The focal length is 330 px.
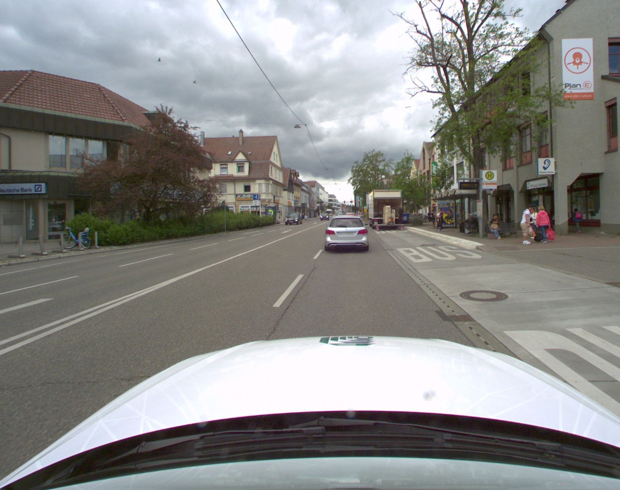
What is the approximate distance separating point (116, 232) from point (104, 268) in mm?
8043

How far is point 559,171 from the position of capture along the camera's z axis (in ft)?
48.1

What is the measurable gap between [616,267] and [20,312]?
11783 millimetres

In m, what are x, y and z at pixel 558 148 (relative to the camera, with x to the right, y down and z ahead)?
(12.27, -4.65, 14.57)

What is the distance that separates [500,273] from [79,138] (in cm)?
2735

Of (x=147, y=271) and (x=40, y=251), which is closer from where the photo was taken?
(x=147, y=271)

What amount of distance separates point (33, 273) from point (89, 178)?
39.4 feet

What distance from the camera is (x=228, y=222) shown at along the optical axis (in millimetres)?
29837

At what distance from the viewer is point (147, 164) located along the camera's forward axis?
22.6 metres

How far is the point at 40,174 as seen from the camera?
68.5 ft

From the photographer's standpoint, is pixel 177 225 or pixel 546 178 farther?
pixel 177 225

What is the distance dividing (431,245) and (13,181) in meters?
24.1

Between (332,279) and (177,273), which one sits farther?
(177,273)

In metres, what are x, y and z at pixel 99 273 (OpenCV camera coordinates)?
(-5.75, 0.72, 9.84)

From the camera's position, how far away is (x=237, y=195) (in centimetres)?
5373

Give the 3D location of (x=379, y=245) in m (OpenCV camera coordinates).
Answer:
(3.43, -0.01, 15.56)

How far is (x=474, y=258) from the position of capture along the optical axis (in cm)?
974

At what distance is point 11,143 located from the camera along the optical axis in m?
21.4

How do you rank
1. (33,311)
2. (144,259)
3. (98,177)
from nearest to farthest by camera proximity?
(33,311) → (144,259) → (98,177)

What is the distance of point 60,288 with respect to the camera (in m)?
7.85

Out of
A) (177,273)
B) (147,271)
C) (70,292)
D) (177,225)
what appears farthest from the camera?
(177,225)

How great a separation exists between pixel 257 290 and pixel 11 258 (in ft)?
41.4

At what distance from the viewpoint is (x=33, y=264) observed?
13.4m
